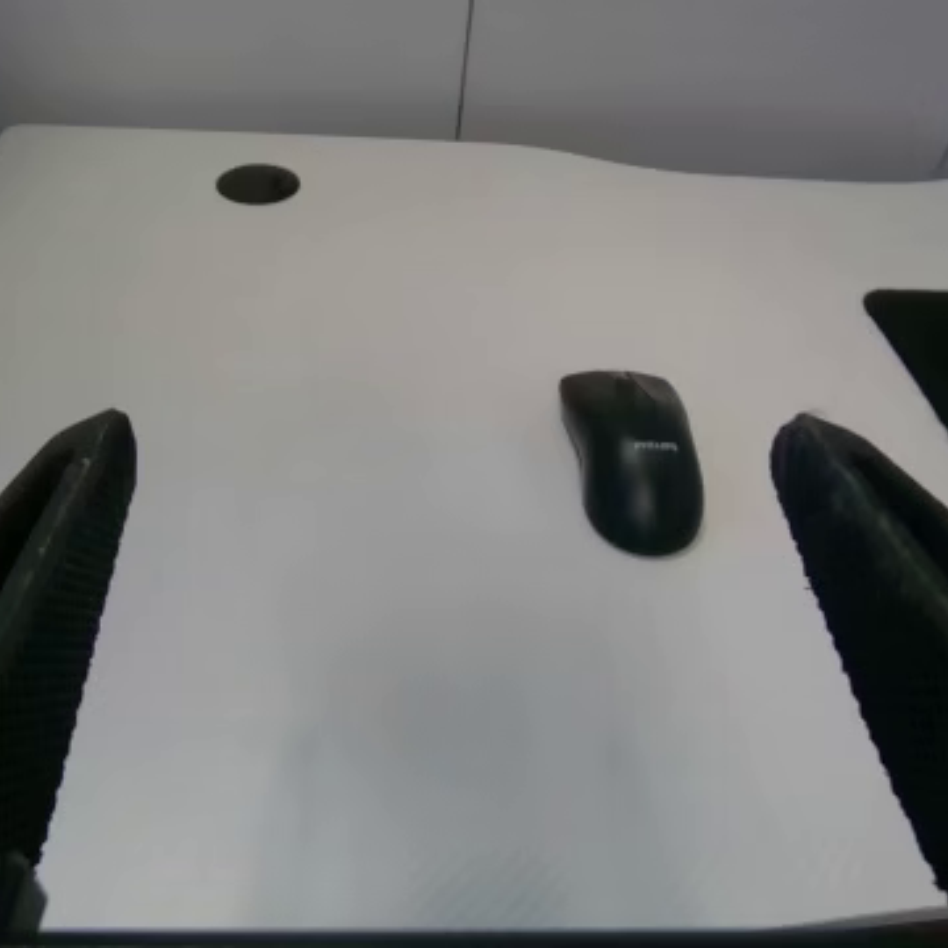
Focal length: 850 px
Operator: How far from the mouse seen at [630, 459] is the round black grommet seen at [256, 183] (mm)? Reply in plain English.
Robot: From the round black grommet seen at [256, 183] to the mouse seen at [630, 459] it is 358 mm.
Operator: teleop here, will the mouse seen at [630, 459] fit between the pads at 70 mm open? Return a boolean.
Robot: true
